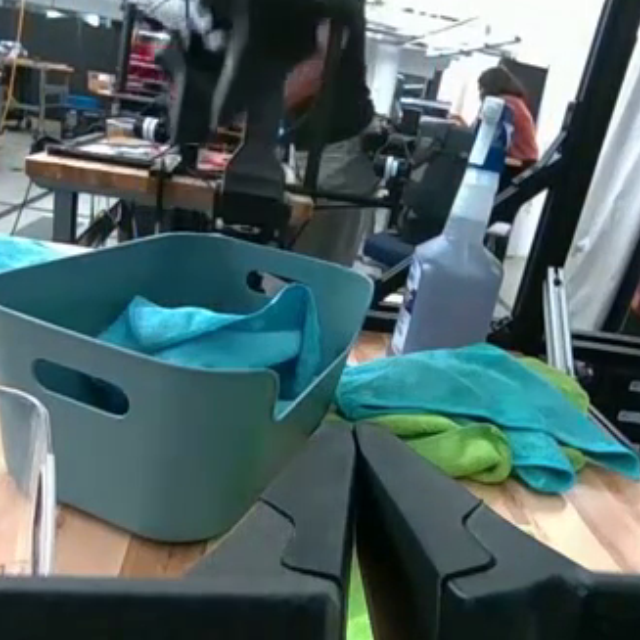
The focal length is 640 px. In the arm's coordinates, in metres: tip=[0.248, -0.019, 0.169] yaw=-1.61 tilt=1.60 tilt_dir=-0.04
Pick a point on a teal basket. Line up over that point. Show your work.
Teal basket: pixel (175, 443)
Spot straight below the gripper: below the image
Offset right in the image ~ -0.060 m
Offset up in the image ~ 0.209 m
Image right, in the arm's axes = (cos(yaw), sin(yaw)) = (cos(-1.61), sin(-1.61)) = (-0.039, -0.999)
Image up, in the arm's axes = (-sin(yaw), cos(yaw)) = (0.999, -0.039)
Move = offset right * image right + offset up * image up = -0.060 * (-0.039, -0.999) + 0.209 * (0.999, -0.039) = (0.211, 0.052) m
New position = tip + move = (0.248, -0.019) + (0.211, 0.052) = (0.459, 0.033) m
Distance to move = sqrt(0.211**2 + 0.052**2) = 0.217 m
Lined up before moving (within 0.02 m)? 0.217 >= 0.02, so no
